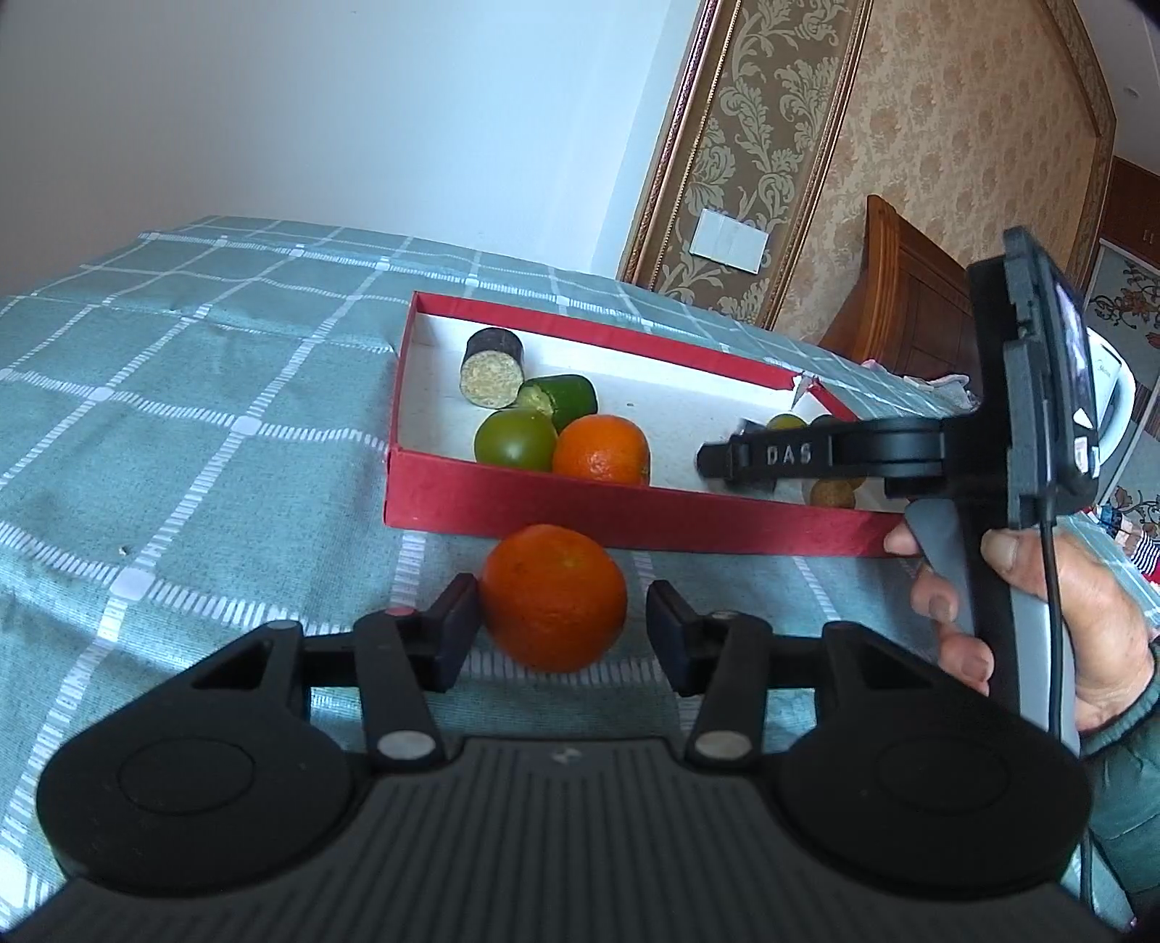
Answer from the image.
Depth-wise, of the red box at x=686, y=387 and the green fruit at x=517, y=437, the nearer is the green fruit.
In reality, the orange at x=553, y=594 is 0.040 meters wide.
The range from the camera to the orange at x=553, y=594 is 0.133 meters.
